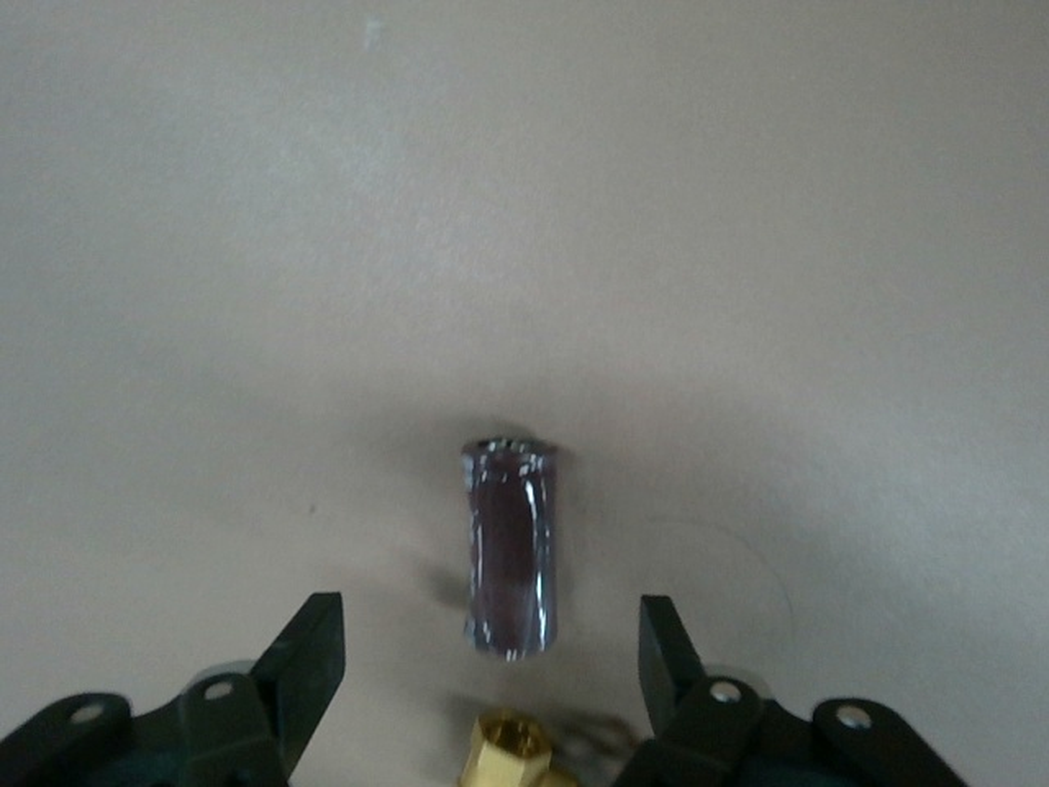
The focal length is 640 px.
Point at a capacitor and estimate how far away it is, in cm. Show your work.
Position in the image: (510, 545)
Endpoints: (472, 548), (555, 548)
Size in the image = 555 - 472 = 83 px
Actual size ≈ 2.6 cm
Depth = focal length · actual size / size in the image = 640 · 2.6 / 83 = 20.0 cm
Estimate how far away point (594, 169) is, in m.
0.201
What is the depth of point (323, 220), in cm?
20.4
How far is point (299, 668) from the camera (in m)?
0.127
